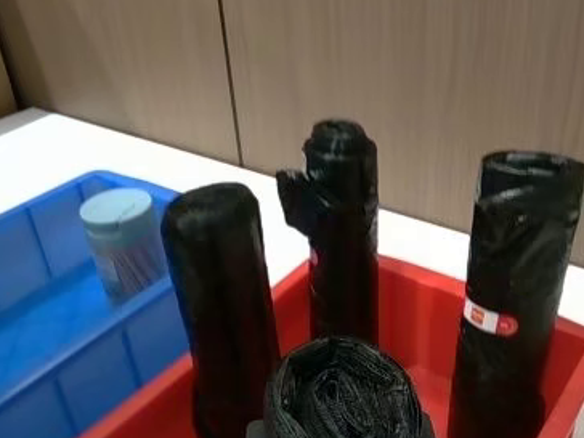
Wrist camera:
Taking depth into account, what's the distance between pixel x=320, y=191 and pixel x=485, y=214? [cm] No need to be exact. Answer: 9
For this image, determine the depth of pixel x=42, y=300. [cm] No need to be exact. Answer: 48
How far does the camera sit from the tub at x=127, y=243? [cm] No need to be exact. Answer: 43
